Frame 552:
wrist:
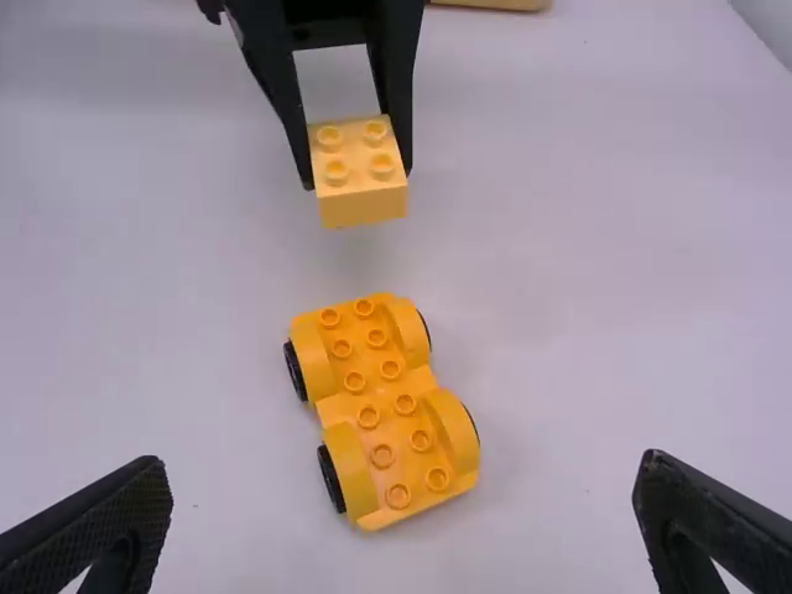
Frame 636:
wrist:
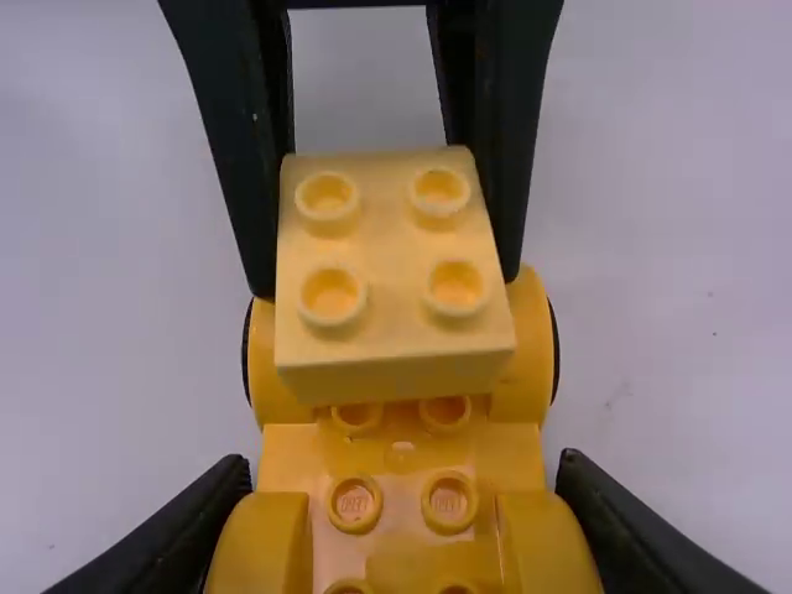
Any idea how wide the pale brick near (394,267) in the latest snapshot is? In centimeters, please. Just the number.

3.3

